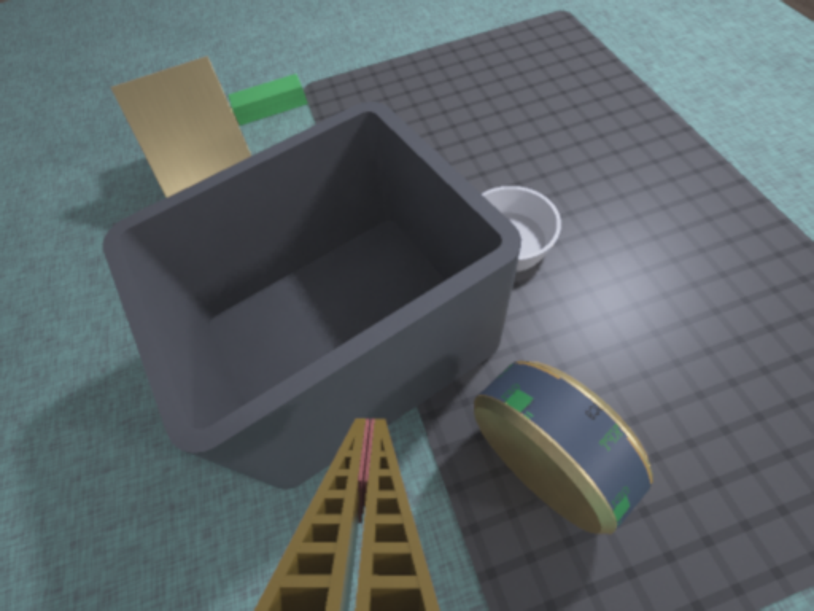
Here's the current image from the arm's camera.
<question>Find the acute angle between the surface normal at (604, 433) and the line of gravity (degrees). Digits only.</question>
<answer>16</answer>
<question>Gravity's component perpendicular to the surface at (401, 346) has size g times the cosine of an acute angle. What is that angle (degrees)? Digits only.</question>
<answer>90</answer>
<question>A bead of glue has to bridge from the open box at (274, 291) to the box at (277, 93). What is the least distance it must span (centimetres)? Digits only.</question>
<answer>18</answer>
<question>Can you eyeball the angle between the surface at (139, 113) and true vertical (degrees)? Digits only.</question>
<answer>44</answer>
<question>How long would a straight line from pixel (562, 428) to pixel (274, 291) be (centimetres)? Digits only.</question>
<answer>22</answer>
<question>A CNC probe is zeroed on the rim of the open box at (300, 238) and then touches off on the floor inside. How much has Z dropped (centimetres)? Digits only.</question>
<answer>10</answer>
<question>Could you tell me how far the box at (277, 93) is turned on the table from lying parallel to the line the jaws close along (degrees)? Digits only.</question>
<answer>21</answer>
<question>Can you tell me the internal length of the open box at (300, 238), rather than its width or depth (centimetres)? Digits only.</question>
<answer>16</answer>
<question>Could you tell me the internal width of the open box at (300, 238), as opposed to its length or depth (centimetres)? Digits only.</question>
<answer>13</answer>
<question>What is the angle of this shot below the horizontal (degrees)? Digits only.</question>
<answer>60</answer>
